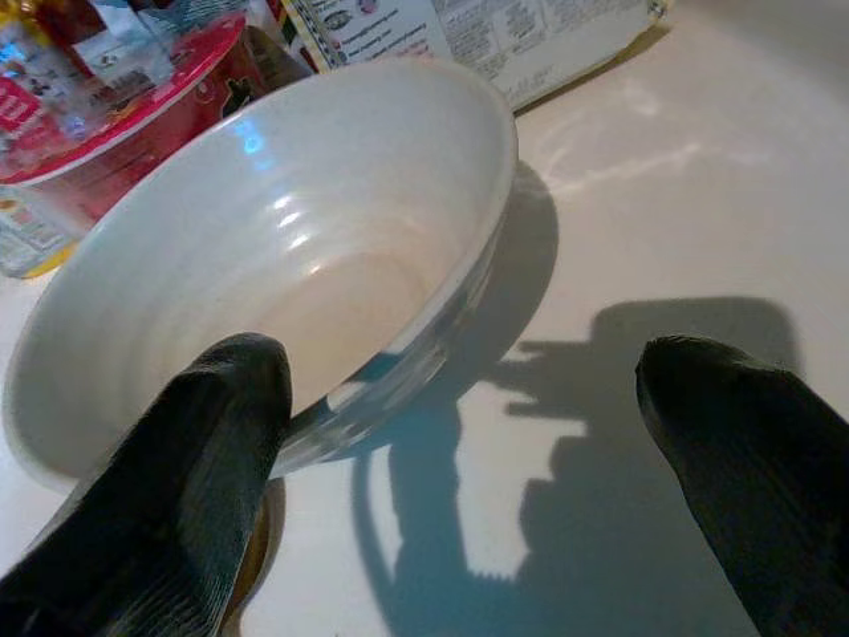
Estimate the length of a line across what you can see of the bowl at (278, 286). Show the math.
Actual size: about 14.3 cm
Endpoints: (38, 479), (506, 105)
Size in the image = sqrt((506 - 38)^2 + (479 - 105)^2) = 599 px
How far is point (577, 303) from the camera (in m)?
0.17
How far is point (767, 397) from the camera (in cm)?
7.0
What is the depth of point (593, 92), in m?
0.23
